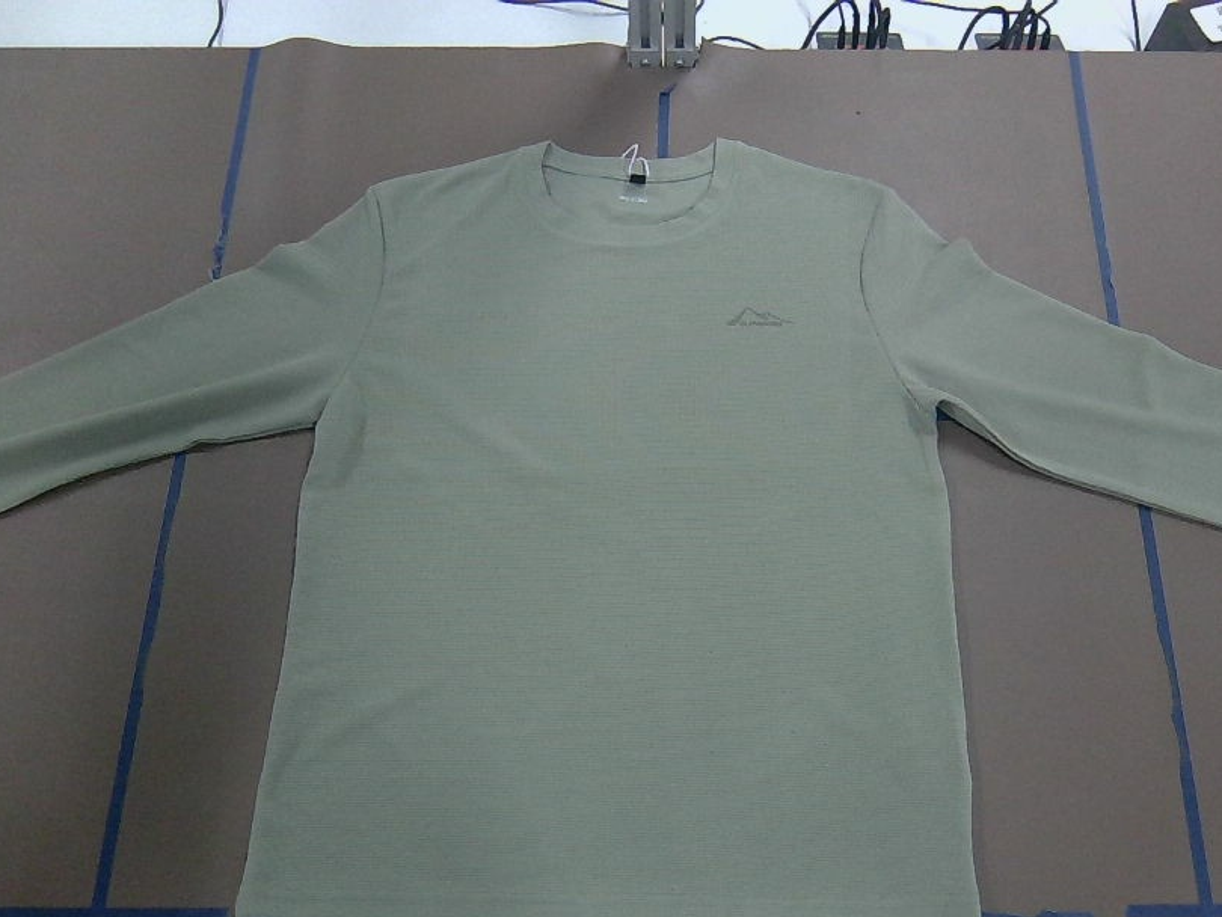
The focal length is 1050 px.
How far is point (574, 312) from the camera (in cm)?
93.2
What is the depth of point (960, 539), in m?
0.860
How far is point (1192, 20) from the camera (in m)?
1.121
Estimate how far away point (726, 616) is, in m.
0.830
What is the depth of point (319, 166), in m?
0.984
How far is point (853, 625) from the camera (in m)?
0.836
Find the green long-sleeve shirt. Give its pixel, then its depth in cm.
(617, 584), 84.6 cm
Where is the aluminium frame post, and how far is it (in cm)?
(661, 35), 98.6 cm
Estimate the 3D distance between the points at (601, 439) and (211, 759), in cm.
39.0
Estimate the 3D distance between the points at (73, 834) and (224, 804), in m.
0.106
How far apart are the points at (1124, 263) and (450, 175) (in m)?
0.625
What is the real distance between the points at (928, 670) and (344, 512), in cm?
48.6
